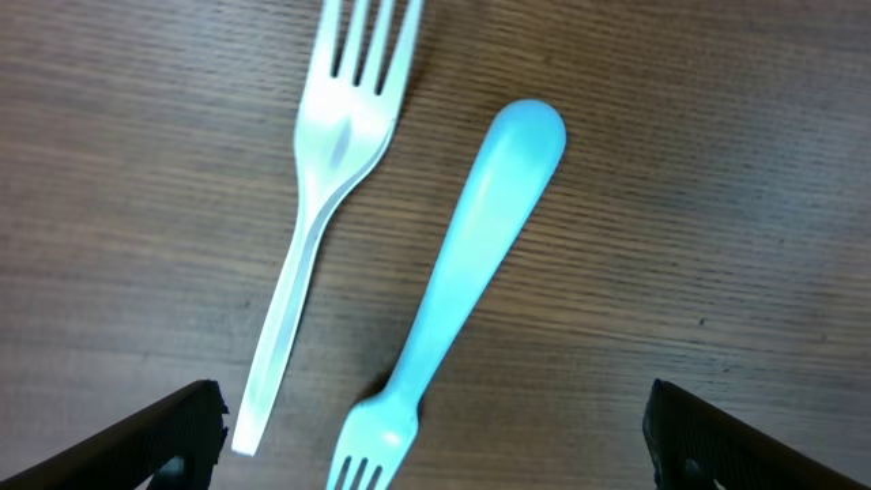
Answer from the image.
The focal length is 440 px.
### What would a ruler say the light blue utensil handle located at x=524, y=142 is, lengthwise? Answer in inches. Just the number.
4.2

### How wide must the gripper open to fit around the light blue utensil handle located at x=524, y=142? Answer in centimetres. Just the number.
1.9

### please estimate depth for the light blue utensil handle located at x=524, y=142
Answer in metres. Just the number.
0.127

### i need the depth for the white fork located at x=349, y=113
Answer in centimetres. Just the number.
13.0

